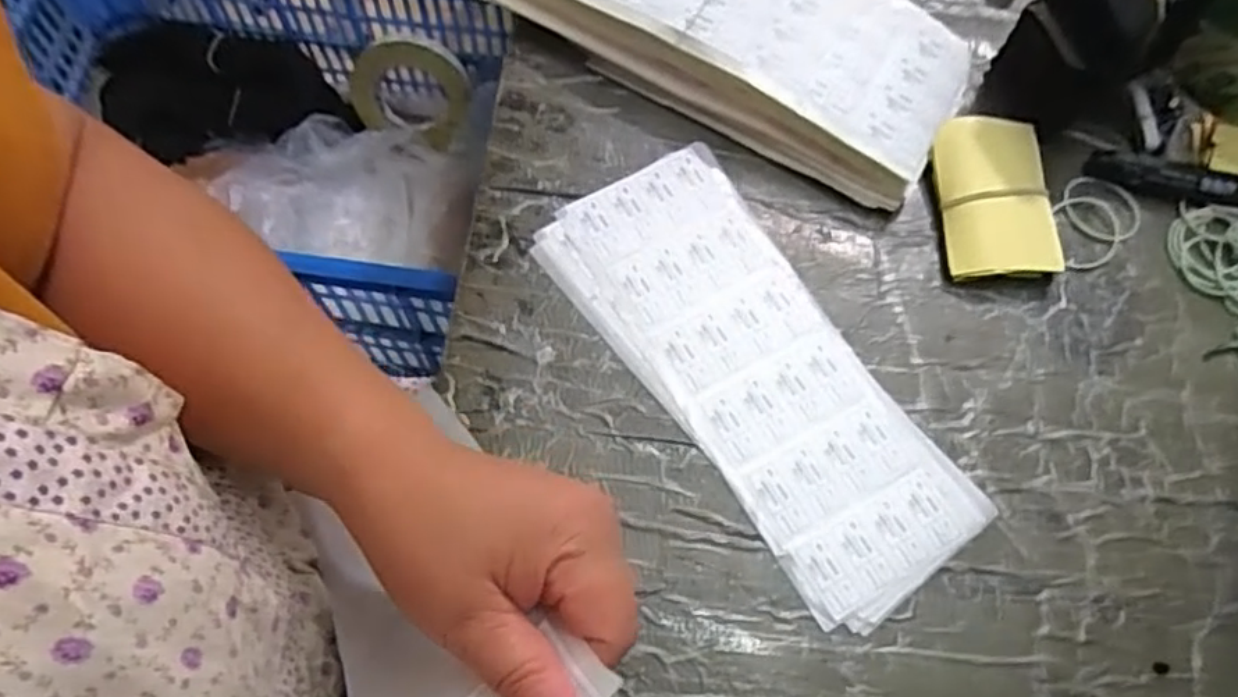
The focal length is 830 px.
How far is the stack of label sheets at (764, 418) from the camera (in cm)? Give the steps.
Endpoints: (597, 190), (918, 589)
Physical size ≈ 26.2 cm
Size in pixels = √((918 - 597)² + (589 - 190)²) = 512 px
Distance = focal length × physical size / size in pixels = 830 × 26.2 / 512 = 42.5 cm
